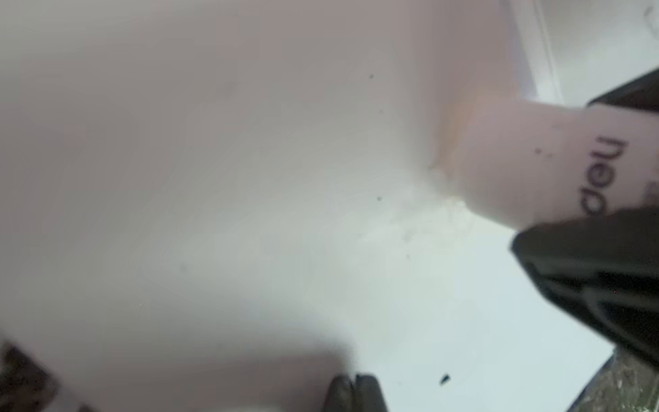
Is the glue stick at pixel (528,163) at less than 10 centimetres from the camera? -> Yes
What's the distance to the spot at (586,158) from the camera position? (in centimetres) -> ~6.6 centimetres
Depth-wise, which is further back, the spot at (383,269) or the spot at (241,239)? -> The spot at (383,269)
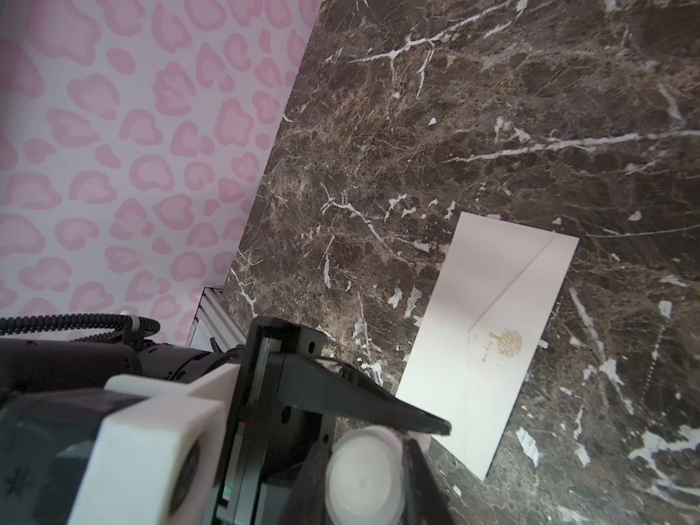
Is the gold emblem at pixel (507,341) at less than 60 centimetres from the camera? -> Yes
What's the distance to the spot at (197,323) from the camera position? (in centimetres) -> ~71.6 centimetres
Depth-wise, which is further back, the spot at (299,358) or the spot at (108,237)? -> The spot at (108,237)
